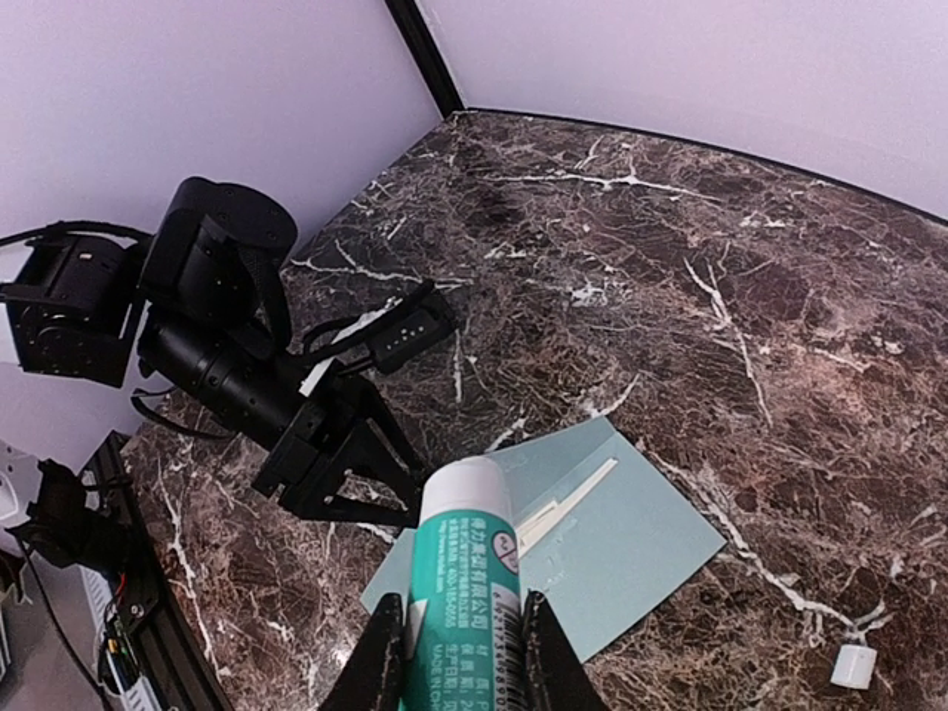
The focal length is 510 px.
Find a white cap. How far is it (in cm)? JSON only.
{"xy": [471, 482], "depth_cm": 10.7}
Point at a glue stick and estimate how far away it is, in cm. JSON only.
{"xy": [462, 636], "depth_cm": 7.5}
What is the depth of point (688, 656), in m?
0.241
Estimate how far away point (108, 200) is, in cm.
48.5
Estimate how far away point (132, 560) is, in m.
0.429
